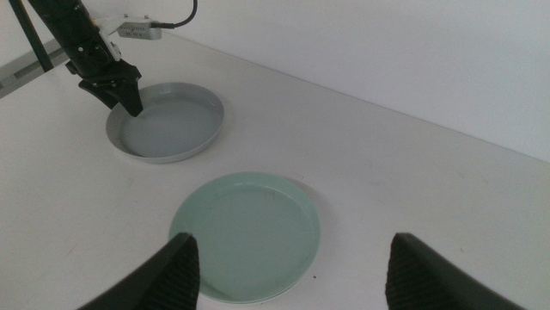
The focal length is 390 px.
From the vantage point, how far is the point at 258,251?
474 mm

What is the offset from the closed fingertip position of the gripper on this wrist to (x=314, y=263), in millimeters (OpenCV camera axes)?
(47, 94, 345)

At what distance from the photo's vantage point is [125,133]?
62.7 centimetres

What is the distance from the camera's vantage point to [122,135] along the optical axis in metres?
0.623

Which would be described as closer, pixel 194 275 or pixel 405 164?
pixel 194 275

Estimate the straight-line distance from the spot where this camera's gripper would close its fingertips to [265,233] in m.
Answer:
0.378

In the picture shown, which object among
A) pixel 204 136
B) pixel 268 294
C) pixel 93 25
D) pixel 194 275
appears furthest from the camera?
pixel 204 136

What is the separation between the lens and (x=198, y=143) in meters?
0.607

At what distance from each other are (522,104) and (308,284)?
0.390m

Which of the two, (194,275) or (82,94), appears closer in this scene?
(194,275)

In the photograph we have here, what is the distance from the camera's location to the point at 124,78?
0.574m

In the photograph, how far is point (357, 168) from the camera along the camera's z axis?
0.569 metres

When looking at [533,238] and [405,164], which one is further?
[405,164]

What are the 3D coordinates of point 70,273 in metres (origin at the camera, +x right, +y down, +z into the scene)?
(-0.235, 0.137, 0.461)

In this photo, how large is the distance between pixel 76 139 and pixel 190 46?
1.025 ft

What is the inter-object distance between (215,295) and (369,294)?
171 mm

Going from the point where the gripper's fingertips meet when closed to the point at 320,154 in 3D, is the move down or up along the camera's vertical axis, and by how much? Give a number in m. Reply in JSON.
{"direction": "up", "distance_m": 0.036}

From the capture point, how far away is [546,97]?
1.703 feet

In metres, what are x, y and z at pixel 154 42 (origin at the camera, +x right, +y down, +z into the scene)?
(-0.243, -0.241, 0.823)

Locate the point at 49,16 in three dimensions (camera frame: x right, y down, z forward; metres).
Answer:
(-0.275, -0.175, 0.487)

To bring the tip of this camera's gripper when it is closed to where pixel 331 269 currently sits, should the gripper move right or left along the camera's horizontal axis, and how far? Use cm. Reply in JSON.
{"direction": "right", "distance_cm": 6.6}

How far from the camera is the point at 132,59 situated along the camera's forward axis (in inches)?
30.69

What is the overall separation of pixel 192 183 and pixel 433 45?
1.302 ft

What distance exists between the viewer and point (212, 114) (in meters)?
0.651

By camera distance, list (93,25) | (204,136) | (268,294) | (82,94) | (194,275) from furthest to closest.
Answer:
(82,94) → (204,136) → (93,25) → (268,294) → (194,275)

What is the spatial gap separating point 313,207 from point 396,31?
0.959ft

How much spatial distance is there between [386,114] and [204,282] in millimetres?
401
